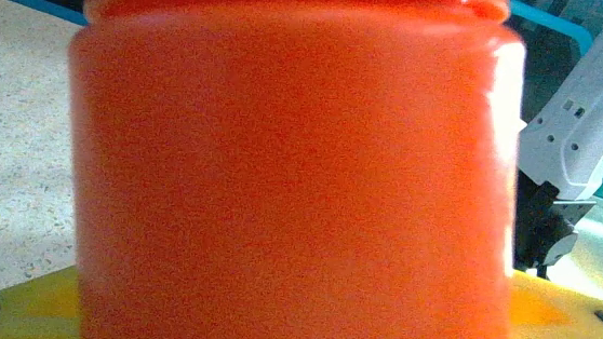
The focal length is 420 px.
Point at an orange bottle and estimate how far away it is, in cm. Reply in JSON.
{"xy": [297, 62], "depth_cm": 4.4}
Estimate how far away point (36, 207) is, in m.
0.342
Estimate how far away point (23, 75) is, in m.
0.481
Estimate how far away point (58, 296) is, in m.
0.066
